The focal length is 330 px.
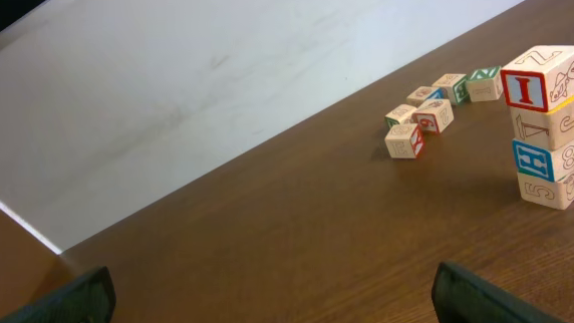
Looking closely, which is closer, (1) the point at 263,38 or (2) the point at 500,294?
(2) the point at 500,294

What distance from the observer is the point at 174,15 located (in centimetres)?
51.4

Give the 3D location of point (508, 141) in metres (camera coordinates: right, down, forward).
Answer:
(0.227, -0.020, 0.340)

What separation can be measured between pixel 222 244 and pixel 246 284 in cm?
9.4

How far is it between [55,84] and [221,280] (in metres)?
0.44

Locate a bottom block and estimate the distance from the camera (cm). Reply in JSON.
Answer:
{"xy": [556, 188], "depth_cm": 24.8}

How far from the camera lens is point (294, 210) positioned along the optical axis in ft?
1.37

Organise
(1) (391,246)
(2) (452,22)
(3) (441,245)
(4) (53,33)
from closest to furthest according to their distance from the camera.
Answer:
(3) (441,245), (1) (391,246), (4) (53,33), (2) (452,22)

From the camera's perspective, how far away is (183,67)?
1.802 ft

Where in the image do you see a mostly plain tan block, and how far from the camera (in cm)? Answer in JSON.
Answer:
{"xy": [554, 122], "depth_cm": 21.8}

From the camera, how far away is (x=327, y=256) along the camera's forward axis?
32.9cm

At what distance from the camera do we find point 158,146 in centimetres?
60.4

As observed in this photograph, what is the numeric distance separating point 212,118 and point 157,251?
0.25m

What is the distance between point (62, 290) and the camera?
0.237 ft

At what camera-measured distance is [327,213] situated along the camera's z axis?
383 mm

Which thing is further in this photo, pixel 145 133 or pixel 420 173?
pixel 145 133

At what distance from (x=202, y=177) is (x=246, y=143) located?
0.11 metres

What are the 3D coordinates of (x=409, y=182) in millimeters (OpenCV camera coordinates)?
(134, 23, 360)

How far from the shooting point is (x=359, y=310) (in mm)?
267
